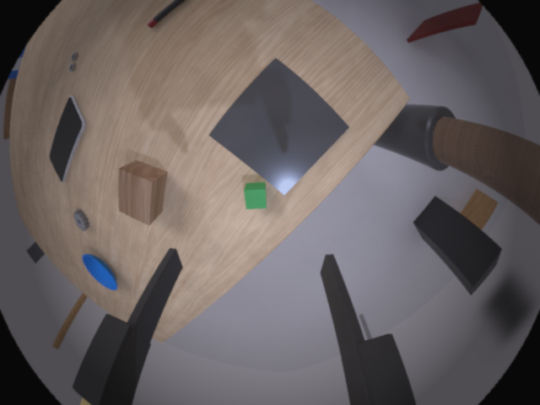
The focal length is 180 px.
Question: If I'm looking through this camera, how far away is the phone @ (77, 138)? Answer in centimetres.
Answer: The depth is 14.0 centimetres.

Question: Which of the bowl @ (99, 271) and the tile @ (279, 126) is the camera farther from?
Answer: The bowl is the more distant one.

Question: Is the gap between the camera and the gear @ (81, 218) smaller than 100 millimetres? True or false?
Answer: false

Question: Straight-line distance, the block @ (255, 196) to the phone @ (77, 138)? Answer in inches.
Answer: Best guess: 11.1 inches.

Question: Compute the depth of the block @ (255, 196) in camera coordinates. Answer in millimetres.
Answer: Maybe 176 millimetres.

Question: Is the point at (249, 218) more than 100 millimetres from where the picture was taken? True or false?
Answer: true

